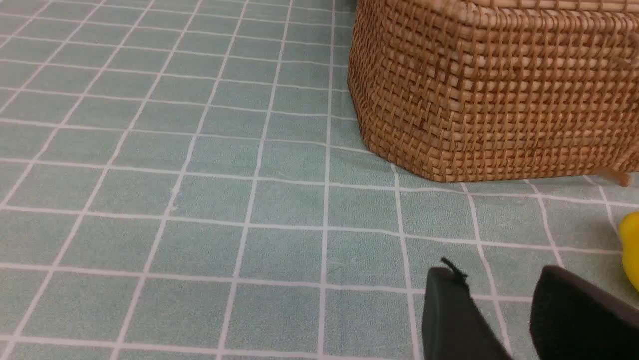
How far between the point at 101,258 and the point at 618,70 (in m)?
0.316

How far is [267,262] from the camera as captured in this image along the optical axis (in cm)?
25.4

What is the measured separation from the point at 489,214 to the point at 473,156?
0.128ft

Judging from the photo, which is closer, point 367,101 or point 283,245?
point 283,245

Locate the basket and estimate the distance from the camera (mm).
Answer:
[488, 100], 272 mm

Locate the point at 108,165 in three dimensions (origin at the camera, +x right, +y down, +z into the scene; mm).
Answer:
(-144, -14, 305)

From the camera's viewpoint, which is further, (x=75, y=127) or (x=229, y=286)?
(x=75, y=127)

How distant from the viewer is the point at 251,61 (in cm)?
42.8

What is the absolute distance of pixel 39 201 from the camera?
0.276 m

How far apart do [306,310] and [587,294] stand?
155 mm

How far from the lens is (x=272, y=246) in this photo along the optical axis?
0.262 m

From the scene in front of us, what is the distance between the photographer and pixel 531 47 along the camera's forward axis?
9.95 inches

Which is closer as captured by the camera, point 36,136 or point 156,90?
point 36,136

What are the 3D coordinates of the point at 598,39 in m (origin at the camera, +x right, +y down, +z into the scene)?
(0.155, -0.082, 0.254)

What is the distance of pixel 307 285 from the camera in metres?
0.244

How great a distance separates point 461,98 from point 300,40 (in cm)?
24.2

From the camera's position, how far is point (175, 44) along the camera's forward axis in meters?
0.444

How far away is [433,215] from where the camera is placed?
289 mm
